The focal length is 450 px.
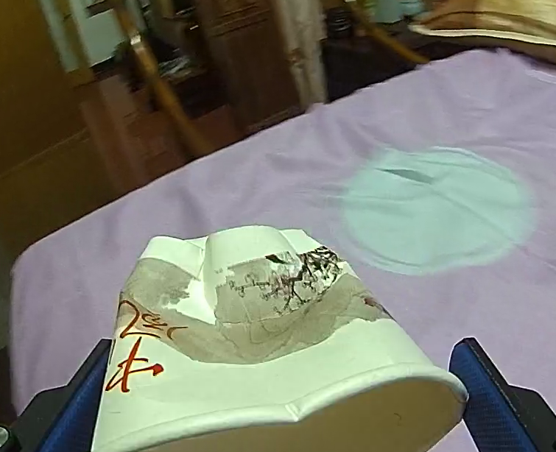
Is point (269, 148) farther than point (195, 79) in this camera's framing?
No

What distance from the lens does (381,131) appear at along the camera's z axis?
16.53 inches

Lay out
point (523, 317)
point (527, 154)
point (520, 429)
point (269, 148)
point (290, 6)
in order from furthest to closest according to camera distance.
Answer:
1. point (290, 6)
2. point (269, 148)
3. point (527, 154)
4. point (523, 317)
5. point (520, 429)

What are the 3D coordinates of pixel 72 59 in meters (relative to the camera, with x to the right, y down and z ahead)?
(-2.167, -1.734, 4.197)

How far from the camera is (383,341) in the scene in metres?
0.096

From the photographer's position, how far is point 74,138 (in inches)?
62.40

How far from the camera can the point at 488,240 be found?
0.288 m

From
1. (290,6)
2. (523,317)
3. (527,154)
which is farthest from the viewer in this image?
(290,6)

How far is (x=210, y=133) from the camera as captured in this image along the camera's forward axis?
2902 millimetres

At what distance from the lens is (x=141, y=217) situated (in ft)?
1.233

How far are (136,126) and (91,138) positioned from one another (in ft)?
5.776

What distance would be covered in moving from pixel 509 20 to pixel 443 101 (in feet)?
0.681

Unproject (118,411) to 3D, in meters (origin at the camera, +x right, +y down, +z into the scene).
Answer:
(-0.032, 0.038, 0.083)

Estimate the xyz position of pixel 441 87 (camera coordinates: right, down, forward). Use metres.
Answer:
(0.185, -0.157, 0.474)

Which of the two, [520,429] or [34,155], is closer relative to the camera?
[520,429]

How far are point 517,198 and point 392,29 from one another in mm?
1860

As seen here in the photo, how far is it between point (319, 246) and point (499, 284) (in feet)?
0.579

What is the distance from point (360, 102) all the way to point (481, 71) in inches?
6.84

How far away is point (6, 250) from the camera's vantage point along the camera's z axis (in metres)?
1.590

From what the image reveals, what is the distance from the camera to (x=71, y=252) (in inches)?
14.01

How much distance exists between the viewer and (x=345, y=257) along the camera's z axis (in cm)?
30.5

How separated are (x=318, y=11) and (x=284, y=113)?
996mm

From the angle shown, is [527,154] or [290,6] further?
[290,6]
